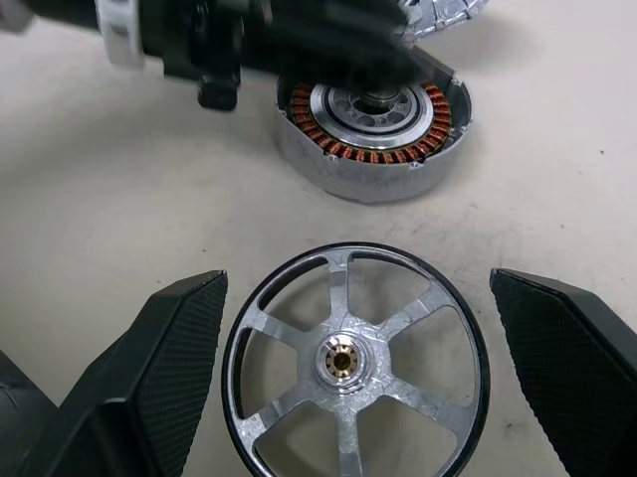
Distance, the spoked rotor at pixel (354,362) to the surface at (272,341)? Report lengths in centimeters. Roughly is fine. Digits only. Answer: 4
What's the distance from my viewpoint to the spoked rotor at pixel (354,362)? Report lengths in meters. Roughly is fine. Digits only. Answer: 0.12
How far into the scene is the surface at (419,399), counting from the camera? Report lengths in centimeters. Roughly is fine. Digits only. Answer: 11
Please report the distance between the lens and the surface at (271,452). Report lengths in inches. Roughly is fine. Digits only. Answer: 5
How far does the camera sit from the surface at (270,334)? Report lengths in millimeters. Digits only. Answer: 125
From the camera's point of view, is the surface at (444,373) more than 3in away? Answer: yes
